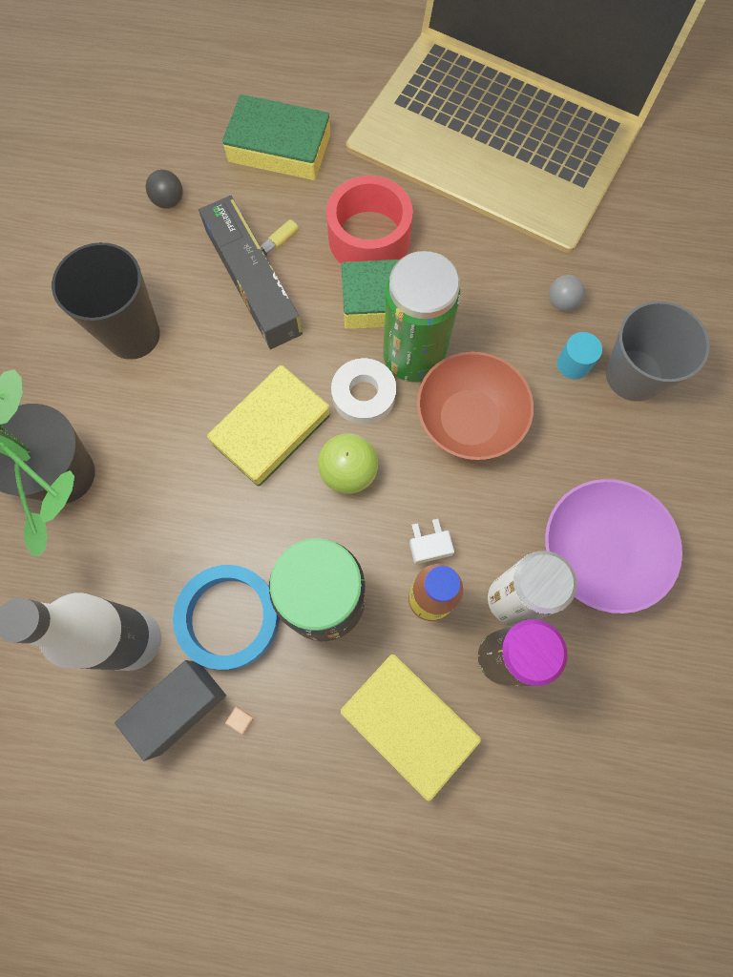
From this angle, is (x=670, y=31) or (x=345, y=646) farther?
(x=670, y=31)

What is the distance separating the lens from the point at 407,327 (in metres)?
0.640

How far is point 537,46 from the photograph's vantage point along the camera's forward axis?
82.7 cm

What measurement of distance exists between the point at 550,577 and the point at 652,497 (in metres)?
0.195

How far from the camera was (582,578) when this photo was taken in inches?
27.09

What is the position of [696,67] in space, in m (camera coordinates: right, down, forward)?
(0.434, -0.555, 0.880)

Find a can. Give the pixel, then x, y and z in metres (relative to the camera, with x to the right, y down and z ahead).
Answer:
(523, 654), at (0.127, 0.135, 0.542)

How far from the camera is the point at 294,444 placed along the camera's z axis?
28.06 inches

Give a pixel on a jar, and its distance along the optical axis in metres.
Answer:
(419, 314), 0.616 metres

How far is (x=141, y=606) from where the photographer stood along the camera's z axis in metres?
0.685

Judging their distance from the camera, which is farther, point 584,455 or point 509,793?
point 584,455

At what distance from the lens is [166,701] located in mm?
606

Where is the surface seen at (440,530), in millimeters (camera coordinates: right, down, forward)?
(77, 43, 695)

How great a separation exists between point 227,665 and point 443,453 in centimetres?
31.4

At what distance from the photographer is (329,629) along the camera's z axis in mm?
577

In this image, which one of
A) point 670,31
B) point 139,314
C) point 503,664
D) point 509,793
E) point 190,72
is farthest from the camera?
point 190,72

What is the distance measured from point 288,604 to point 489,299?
17.36 inches

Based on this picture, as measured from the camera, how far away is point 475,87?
2.804ft

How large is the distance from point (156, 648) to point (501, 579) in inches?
13.60
